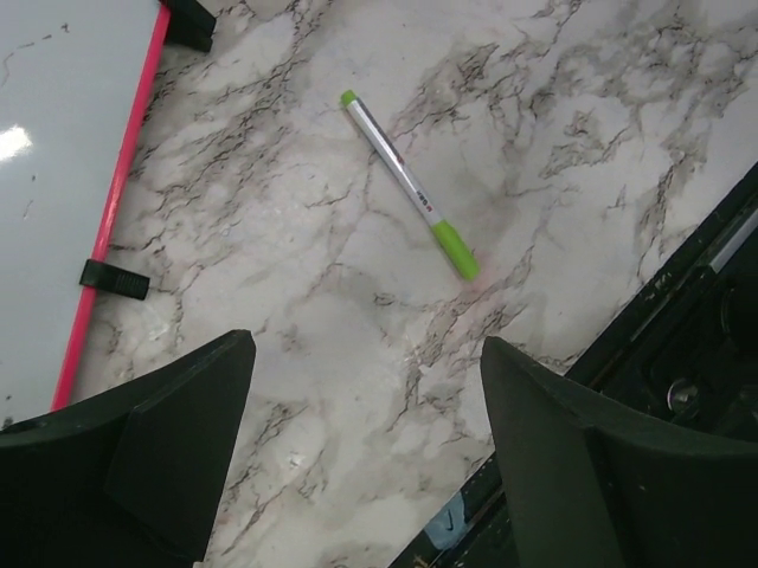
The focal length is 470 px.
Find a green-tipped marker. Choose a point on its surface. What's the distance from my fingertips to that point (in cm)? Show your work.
Where the fingertips would meet: pixel (362, 348), depth ~ 14.9 cm
Green-tipped marker: pixel (448, 237), depth ~ 29.9 cm
Forward = object depth - fingertip depth = 29.9 - 14.9 = 15.0 cm
Right of the fingertips ~ 4.9 cm
Down from the fingertips ~ -5.2 cm
Straight-line distance = sqrt(forward**2 + right**2 + down**2) = sqrt(15.0**2 + 4.9**2 + (-5.2)**2) = 16.6 cm
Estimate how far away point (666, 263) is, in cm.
35.5
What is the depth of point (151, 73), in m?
0.239
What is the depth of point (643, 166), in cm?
35.8
